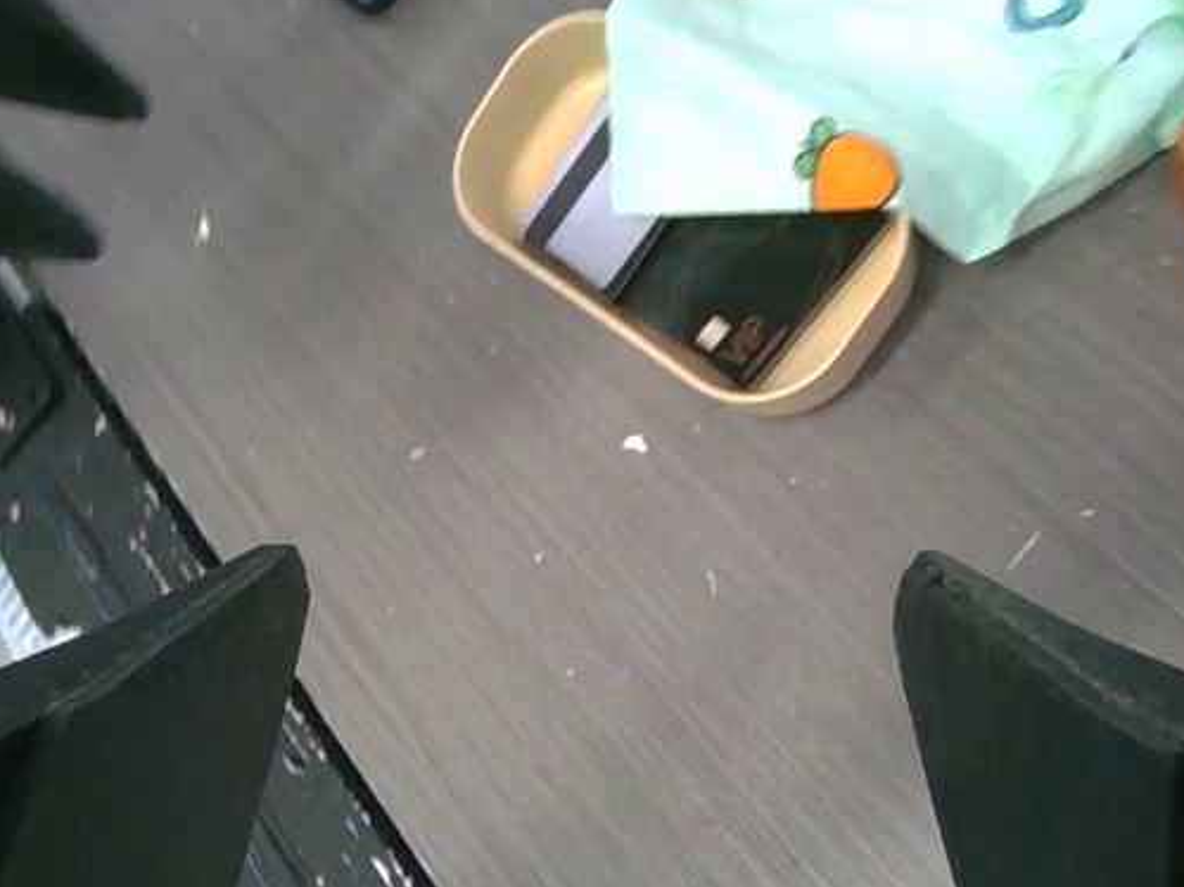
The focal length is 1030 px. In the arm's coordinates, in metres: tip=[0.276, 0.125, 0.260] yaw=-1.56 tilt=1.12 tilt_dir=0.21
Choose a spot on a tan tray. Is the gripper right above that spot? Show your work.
Tan tray: pixel (530, 117)
Where the gripper would land: (858, 630)
Offset right in the image ≈ -0.126 m
Offset up in the image ≈ 0.220 m
Image right, in the arm's axes = (cos(yaw), sin(yaw)) = (cos(-1.56), sin(-1.56)) = (0.011, -1.000)
Image up, in the arm's axes = (-sin(yaw), cos(yaw)) = (1.000, 0.011)
Move = offset right × image right + offset up × image up = -0.126 × (0.011, -1.000) + 0.220 × (1.000, 0.011) = (0.219, 0.128) m
Goal = tip + move = (0.276, 0.125) + (0.219, 0.128) = (0.495, 0.253) m
Distance to move = √(0.219² + 0.128²) = 0.254 m
Lined up (within 0.02 m)? 0.254 ≥ 0.02, so no
